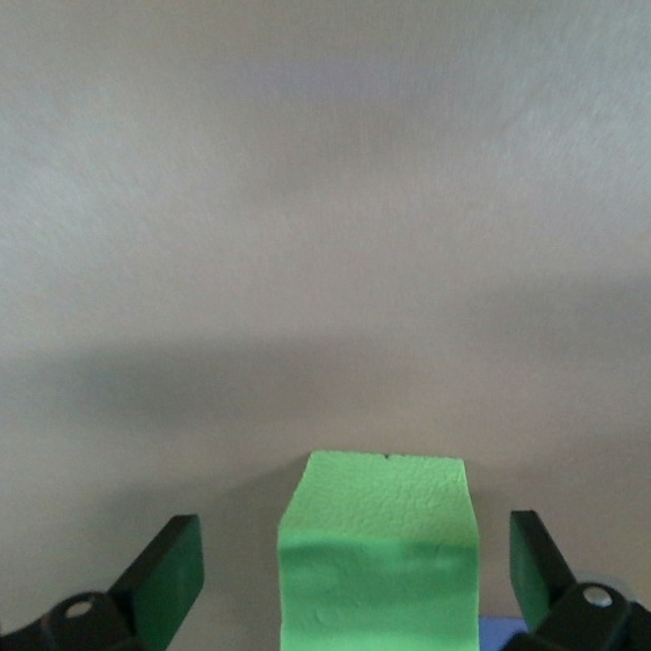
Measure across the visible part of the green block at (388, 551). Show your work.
Actual size ≈ 5.8 cm
Edge pixels: (278, 551), (478, 551)
Apparent size = 478 - 278 = 200 px
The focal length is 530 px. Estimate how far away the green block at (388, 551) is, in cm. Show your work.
Depth = focal length · actual size / apparent size = 530 · 5.8 / 200 = 15.4 cm
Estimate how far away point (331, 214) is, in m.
0.194
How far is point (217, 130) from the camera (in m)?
0.191
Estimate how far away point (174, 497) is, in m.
0.216
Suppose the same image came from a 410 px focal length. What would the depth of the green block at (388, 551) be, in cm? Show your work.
Depth = focal length · actual size / apparent size = 410 · 5.8 / 200 = 11.9 cm
